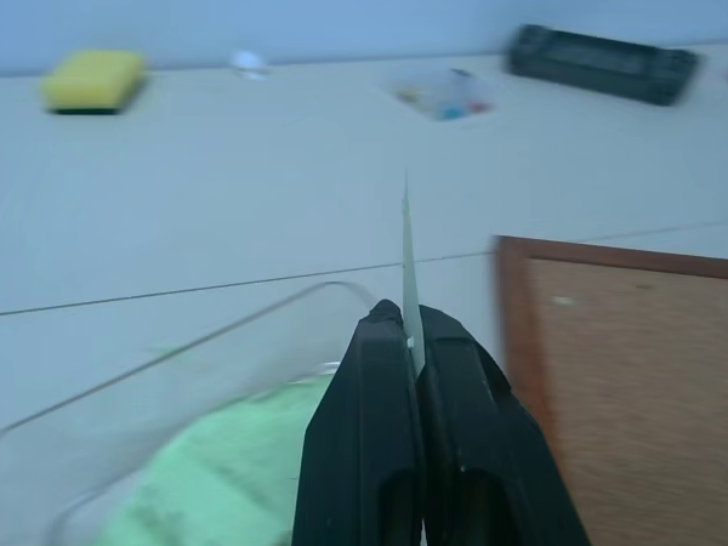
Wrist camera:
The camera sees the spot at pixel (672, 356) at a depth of 0.25 m.
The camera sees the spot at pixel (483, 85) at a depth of 0.54 m.
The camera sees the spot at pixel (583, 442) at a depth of 0.21 m.
